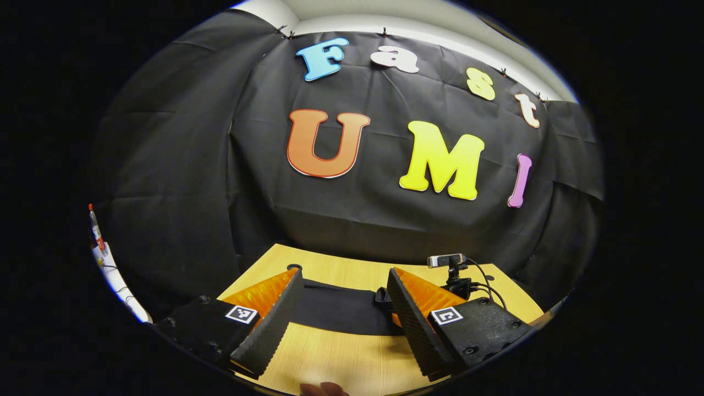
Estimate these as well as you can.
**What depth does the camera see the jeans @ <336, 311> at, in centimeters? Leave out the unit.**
32.4

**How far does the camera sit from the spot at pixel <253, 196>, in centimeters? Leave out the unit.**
64.7

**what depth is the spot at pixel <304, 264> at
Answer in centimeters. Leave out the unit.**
52.1

